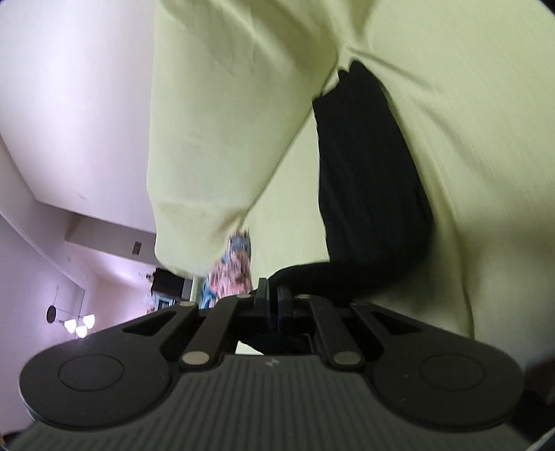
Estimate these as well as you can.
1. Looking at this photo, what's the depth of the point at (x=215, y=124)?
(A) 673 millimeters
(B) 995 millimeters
A
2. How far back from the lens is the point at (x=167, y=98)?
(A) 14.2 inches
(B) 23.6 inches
B
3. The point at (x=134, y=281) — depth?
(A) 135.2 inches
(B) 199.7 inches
A
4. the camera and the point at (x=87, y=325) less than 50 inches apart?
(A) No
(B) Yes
A
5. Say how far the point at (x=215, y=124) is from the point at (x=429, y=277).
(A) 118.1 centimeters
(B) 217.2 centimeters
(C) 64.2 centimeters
C
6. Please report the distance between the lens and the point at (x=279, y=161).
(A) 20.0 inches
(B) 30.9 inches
B
